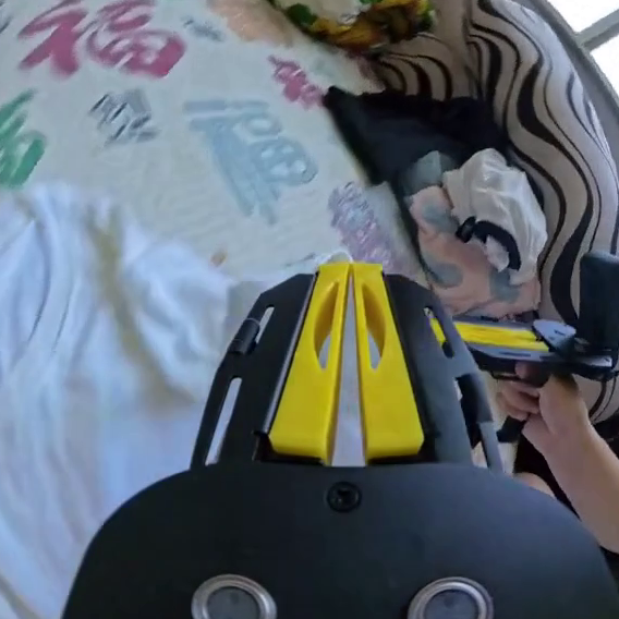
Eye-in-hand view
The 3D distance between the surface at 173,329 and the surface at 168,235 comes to 9 centimeters.
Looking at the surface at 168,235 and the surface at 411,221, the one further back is the surface at 411,221.
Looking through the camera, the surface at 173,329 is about 26 centimeters away.
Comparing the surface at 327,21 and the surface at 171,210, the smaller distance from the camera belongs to the surface at 171,210.
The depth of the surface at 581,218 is 44 centimeters.
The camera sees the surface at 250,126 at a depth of 38 centimeters.
